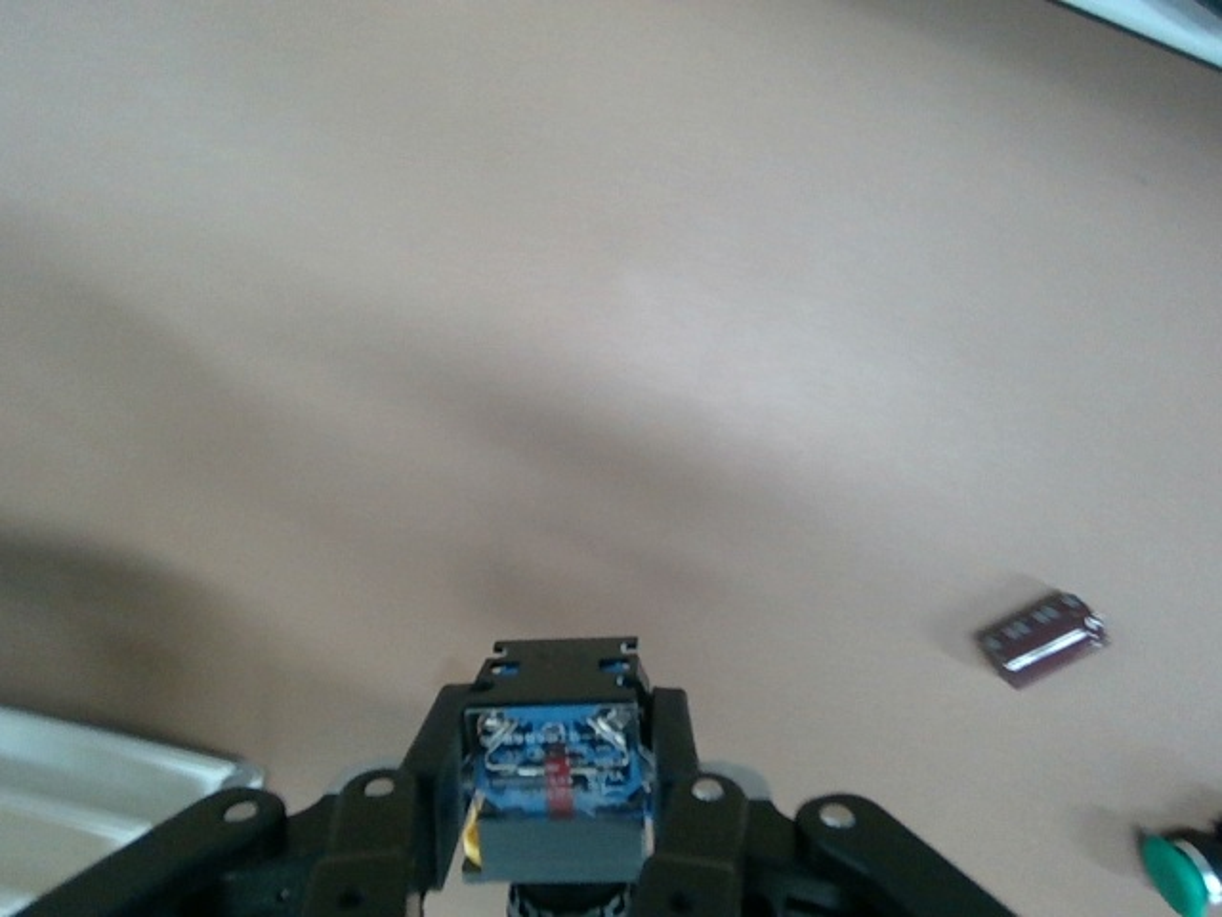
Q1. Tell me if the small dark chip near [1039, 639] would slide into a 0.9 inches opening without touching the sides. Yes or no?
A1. no

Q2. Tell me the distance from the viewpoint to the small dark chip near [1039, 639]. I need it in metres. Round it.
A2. 0.37 metres

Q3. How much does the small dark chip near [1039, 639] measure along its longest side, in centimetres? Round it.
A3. 6 centimetres

